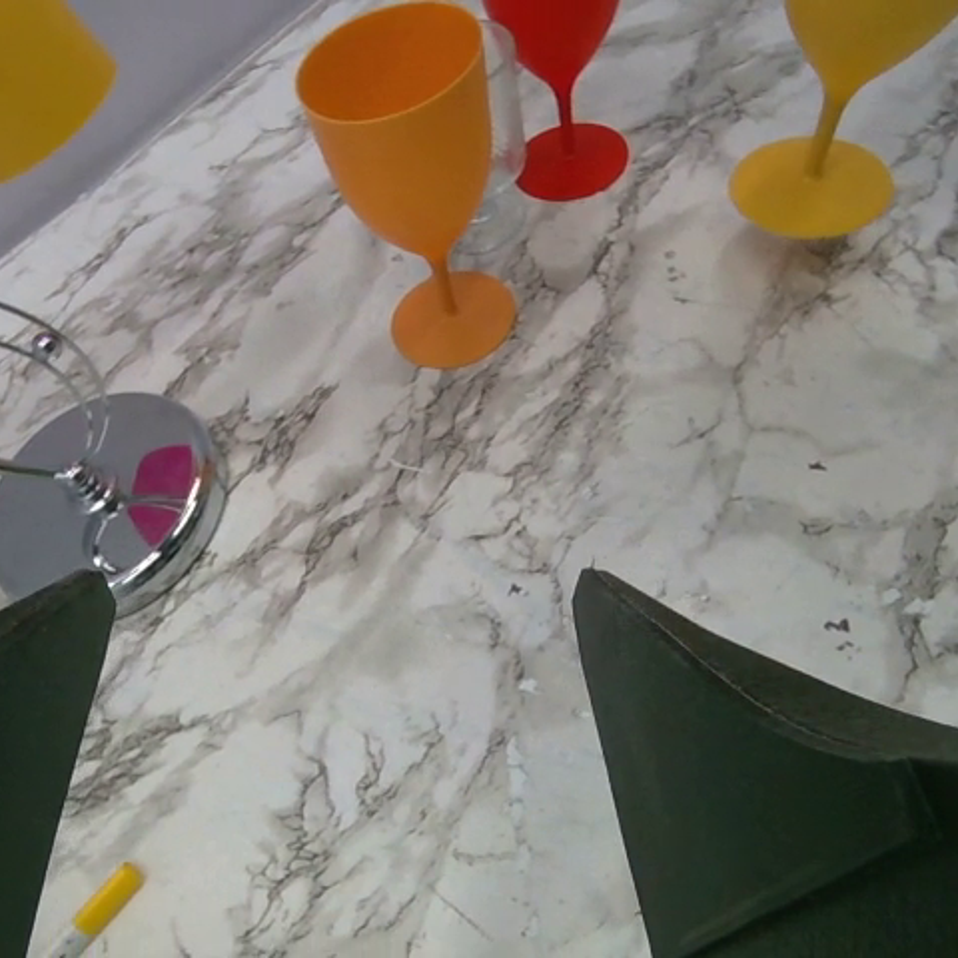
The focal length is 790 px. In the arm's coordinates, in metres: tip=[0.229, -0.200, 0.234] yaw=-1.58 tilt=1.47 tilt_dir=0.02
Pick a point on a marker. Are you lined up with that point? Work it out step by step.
Marker: at (124, 883)
Going straight down, the gripper lands at: (495, 816)
Gap right in the image ≈ -0.166 m
Gap up in the image ≈ -0.021 m
Image right, in the arm's axes = (cos(yaw), sin(yaw)) = (cos(-1.58), sin(-1.58)) = (-0.009, -1.000)
Image up, in the arm's axes = (-sin(yaw), cos(yaw)) = (1.000, -0.009)
Move = gap right · image right + gap up · image up = -0.166 · (-0.009, -1.000) + (-0.021) · (1.000, -0.009) = (-0.020, 0.166) m
Target = tip + move = (0.229, -0.200) + (-0.020, 0.166) = (0.209, -0.034) m
Length of the move = √((-0.020)² + 0.166²) = 0.167 m
Lined up (within 0.02 m)? 0.167 ≥ 0.02, so no
